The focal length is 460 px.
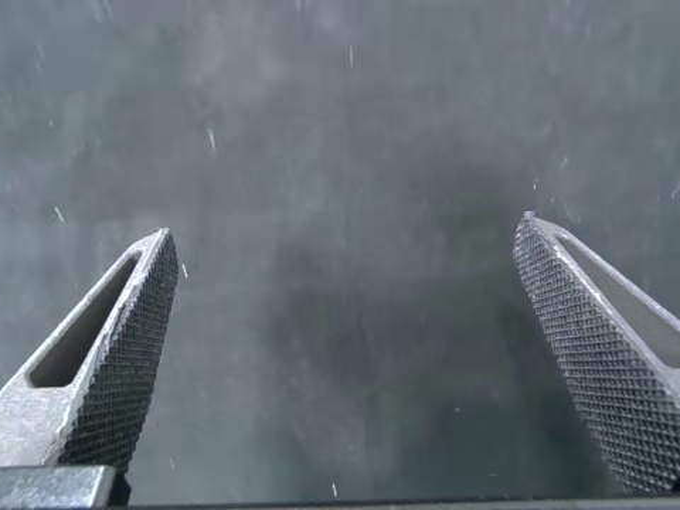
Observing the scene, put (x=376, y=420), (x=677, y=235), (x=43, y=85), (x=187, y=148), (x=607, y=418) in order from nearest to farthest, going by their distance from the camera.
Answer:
(x=607, y=418) → (x=376, y=420) → (x=677, y=235) → (x=187, y=148) → (x=43, y=85)

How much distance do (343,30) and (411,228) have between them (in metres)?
0.13

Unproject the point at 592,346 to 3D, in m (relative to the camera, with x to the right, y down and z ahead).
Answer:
(0.050, 0.018, 0.094)

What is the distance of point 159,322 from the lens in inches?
4.26

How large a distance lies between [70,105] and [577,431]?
0.30 m

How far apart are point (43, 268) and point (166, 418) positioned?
102mm

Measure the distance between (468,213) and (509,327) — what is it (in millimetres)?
55

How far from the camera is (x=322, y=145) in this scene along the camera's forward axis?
23.6 cm

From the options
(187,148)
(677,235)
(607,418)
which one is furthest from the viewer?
(187,148)

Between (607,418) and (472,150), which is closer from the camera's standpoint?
(607,418)

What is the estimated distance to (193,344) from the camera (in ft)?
0.65

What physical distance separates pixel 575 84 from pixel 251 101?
0.561ft

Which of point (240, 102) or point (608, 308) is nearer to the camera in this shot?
point (608, 308)

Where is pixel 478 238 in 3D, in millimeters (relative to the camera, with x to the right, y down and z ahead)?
(62, -7, 213)

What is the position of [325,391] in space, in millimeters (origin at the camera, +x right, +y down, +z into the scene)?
(-6, 57, 190)

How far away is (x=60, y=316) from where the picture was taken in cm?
20.7

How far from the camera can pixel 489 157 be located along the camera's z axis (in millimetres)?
229

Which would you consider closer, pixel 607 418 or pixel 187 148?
pixel 607 418

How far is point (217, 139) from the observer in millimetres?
241

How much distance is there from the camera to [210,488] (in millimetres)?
178

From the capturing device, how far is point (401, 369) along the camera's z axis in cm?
19.2

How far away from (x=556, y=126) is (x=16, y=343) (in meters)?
0.28

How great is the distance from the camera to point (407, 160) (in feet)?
0.76
